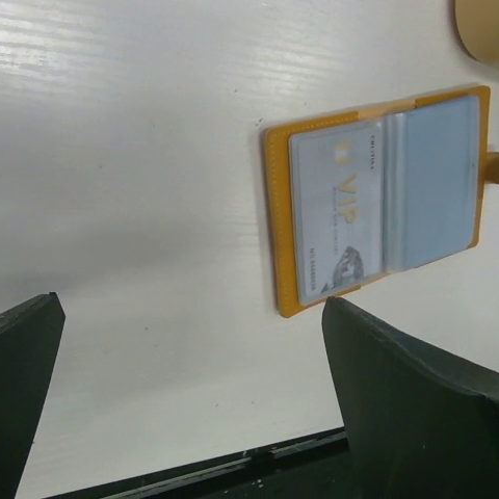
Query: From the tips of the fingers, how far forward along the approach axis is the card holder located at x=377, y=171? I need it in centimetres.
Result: That'd be 11.0cm.
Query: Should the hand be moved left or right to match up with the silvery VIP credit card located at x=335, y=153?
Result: Right, I think.
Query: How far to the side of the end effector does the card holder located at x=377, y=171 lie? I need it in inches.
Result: 3.8in to the right, approximately.
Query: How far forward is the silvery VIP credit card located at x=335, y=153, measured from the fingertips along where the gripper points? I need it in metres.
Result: It's 0.105m.
